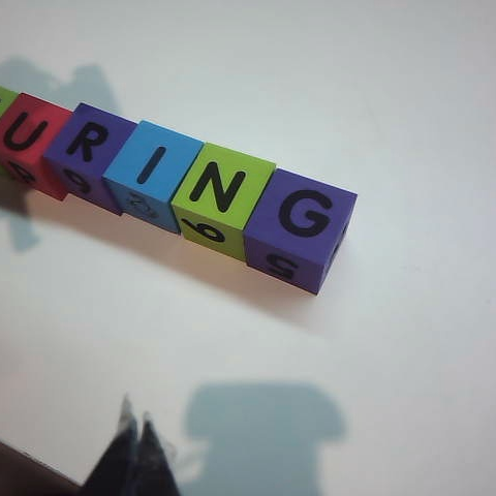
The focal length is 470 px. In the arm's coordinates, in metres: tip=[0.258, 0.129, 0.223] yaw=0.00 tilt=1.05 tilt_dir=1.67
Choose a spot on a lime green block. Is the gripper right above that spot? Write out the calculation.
Lime green block: pixel (218, 195)
Going straight down, the gripper lands at: (227, 473)
Error right in the picture ≈ 0.004 m
Error up in the picture ≈ 0.152 m
Picture right, in the arm's axes = (cos(yaw), sin(yaw)) = (cos(0.00), sin(0.00)) = (1.000, 0.000)
Picture up, in the arm's axes = (-sin(yaw), cos(yaw)) = (0.000, 1.000)
Move = error right × picture right + error up × picture up = 0.004 × (1.000, 0.000) + 0.152 × (0.000, 1.000) = (0.004, 0.152) m
Target = tip + move = (0.258, 0.129) + (0.004, 0.152) = (0.262, 0.281) m
Length of the move = √(0.004² + 0.152²) = 0.152 m
Lined up (within 0.02 m)? 0.152 ≥ 0.02, so no
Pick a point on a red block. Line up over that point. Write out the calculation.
Red block: pixel (21, 136)
Going straight down, the gripper lands at: (227, 473)
Error right in the picture ≈ -0.138 m
Error up in the picture ≈ 0.214 m
Picture right, in the arm's axes = (cos(yaw), sin(yaw)) = (cos(0.00), sin(0.00)) = (1.000, 0.000)
Picture up, in the arm's axes = (-sin(yaw), cos(yaw)) = (0.000, 1.000)
Move = error right × picture right + error up × picture up = -0.138 × (1.000, 0.000) + 0.214 × (0.000, 1.000) = (-0.138, 0.214) m
Target = tip + move = (0.258, 0.129) + (-0.138, 0.214) = (0.120, 0.343) m
Length of the move = √((-0.138)² + 0.214²) = 0.255 m
Lined up already (within 0.02 m)? 0.255 ≥ 0.02, so no
